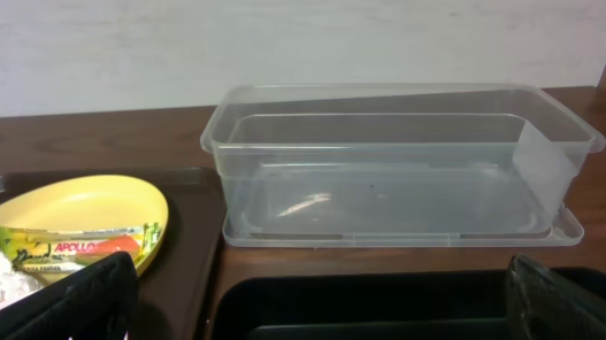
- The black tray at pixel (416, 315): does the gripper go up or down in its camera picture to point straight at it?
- down
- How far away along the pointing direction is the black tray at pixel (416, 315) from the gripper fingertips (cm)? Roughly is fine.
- 12 centimetres
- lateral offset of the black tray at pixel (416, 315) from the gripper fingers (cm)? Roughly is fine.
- right: 7 centimetres
